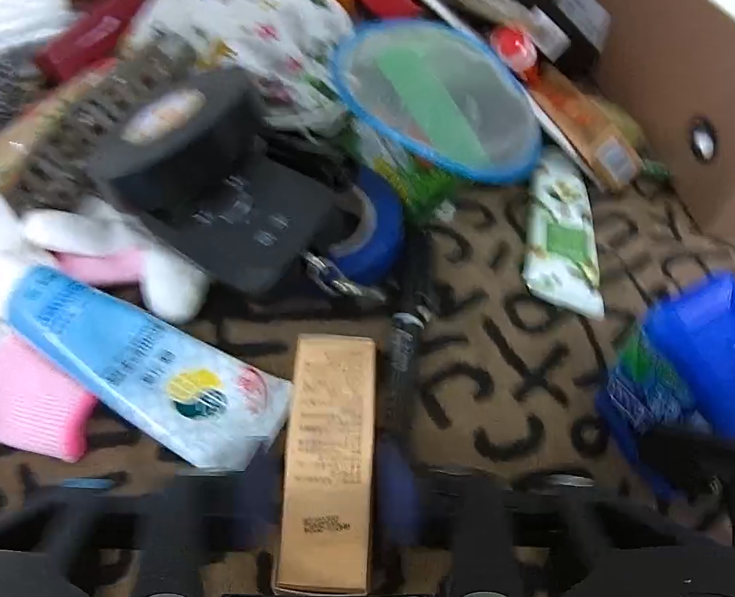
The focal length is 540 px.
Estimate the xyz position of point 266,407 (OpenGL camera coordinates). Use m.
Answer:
(-0.035, -0.038, -0.183)

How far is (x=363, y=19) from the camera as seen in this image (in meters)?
0.277

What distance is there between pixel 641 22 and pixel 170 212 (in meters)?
0.323

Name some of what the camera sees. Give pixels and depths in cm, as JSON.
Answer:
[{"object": "squeezed blue-and-white tube", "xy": [151, 363], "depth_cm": 17.9}, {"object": "black pen", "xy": [406, 327], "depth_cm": 20.7}, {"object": "black tape roll", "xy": [187, 137], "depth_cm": 18.0}, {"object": "slim gold carton", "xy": [327, 465], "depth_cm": 12.8}]

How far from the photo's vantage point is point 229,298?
219 mm

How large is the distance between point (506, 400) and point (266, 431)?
3.48 inches

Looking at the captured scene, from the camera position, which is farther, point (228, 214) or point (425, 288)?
point (425, 288)

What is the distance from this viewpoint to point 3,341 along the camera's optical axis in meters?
0.183

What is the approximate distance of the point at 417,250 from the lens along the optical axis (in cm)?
23.2

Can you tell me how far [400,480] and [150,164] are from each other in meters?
0.139

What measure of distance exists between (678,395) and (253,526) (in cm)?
13.7

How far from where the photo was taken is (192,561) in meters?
0.067

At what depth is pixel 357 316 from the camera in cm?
21.8

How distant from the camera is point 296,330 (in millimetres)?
211

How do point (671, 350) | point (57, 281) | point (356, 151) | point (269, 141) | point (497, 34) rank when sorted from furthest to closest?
point (497, 34) → point (356, 151) → point (269, 141) → point (57, 281) → point (671, 350)

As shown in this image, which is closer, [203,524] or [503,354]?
[203,524]

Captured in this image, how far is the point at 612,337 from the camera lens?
8.69 inches

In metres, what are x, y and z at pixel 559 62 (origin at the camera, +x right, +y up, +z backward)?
(0.143, 0.173, -0.355)
